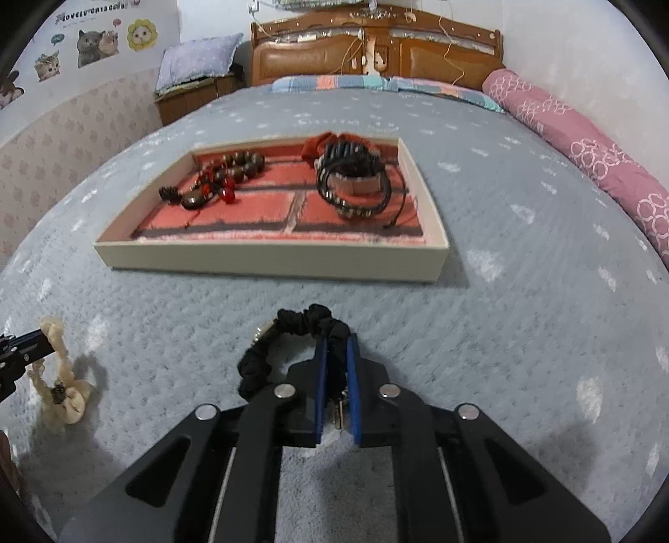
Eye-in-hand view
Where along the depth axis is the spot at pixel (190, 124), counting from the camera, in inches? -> It's roughly 26.5 in from the lens.
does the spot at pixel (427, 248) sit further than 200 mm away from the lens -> No.
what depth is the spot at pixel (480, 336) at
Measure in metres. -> The depth is 0.149 m.
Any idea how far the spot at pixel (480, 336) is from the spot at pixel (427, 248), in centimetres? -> Looks like 6.9 cm.
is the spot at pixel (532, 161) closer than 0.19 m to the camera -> No.
